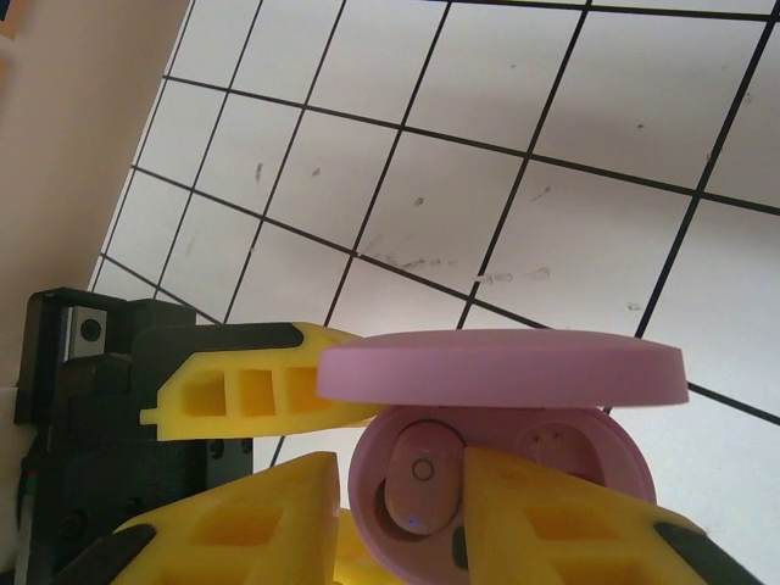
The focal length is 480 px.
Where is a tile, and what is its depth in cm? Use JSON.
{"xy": [651, 82], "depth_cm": 28.1}
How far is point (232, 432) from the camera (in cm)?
10.5
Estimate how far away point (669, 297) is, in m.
0.263
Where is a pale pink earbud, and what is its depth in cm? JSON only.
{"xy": [423, 484], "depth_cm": 9.1}
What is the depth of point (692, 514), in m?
0.246
